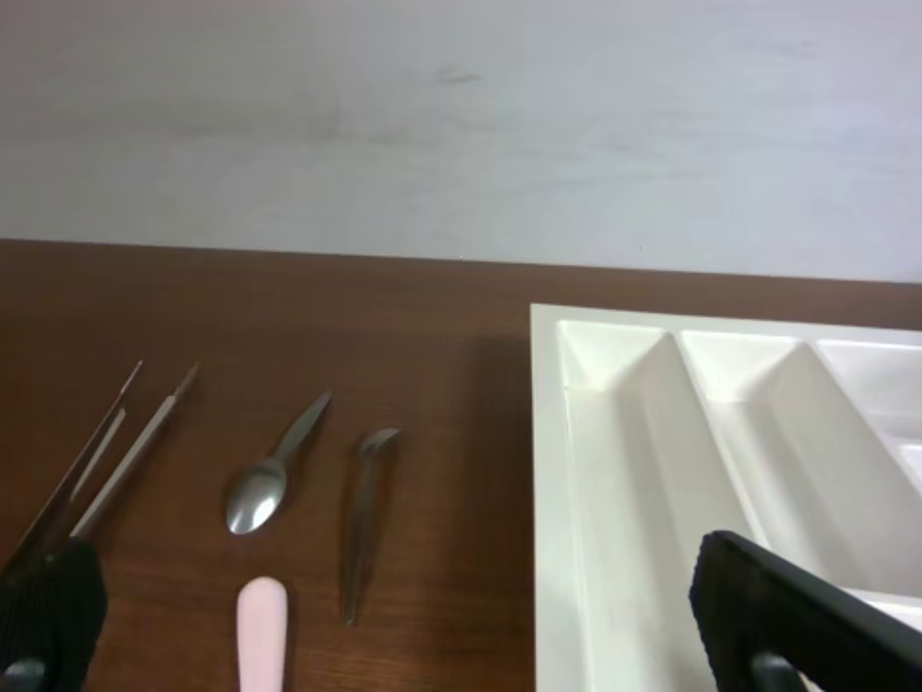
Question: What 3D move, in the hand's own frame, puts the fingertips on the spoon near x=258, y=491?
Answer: 3.1 in to the left, then 5.7 in down, then 7.8 in forward

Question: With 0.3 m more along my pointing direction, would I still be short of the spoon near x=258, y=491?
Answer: no

